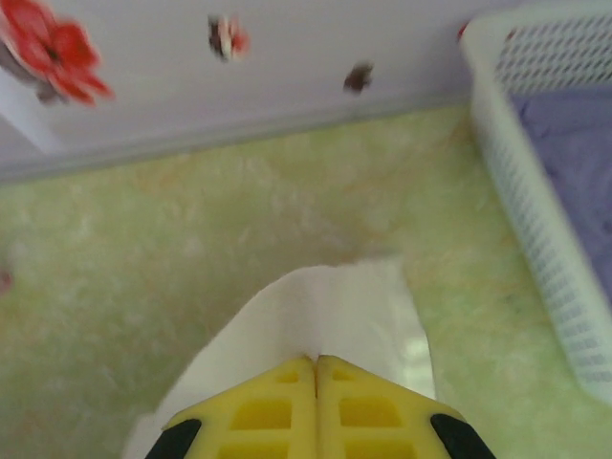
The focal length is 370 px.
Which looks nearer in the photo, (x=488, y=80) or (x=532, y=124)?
(x=488, y=80)

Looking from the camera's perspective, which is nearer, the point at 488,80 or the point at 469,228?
the point at 488,80

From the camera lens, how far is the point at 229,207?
0.38 metres

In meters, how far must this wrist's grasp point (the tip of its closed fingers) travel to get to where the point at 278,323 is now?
0.03

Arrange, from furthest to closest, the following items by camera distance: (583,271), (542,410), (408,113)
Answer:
(408,113) → (542,410) → (583,271)

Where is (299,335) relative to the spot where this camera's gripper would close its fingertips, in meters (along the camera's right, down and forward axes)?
(-0.005, -0.003, 0.024)

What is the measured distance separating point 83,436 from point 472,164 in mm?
430

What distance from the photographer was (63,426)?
0.30m

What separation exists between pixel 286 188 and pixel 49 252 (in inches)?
9.74

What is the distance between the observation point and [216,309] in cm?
33.6

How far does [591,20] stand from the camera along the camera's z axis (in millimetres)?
330

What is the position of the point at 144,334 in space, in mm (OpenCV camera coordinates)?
(-146, 93, 331)

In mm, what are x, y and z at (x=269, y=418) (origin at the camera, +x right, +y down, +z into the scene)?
(-8, 37, 72)

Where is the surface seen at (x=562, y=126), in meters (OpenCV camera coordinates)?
(0.244, -0.099, 0.354)

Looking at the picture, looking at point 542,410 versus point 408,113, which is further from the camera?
point 408,113

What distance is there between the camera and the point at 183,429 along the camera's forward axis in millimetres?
61

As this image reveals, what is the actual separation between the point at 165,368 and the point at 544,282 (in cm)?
32.4

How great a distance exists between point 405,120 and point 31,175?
16.79 inches

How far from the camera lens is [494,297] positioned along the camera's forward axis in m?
0.32

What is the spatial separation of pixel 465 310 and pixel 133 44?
37.7 centimetres

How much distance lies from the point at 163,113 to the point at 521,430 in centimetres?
44.6

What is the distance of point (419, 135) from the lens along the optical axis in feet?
1.31

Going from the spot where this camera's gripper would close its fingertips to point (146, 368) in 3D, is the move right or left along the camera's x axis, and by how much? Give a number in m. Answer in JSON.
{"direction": "left", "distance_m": 0.141}

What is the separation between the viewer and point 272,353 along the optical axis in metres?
0.12

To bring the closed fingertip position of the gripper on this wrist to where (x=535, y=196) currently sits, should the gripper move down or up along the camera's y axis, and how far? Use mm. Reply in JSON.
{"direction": "up", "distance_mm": 59}

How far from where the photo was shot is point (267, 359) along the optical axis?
0.384 ft

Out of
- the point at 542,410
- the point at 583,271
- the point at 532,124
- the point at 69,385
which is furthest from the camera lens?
the point at 532,124
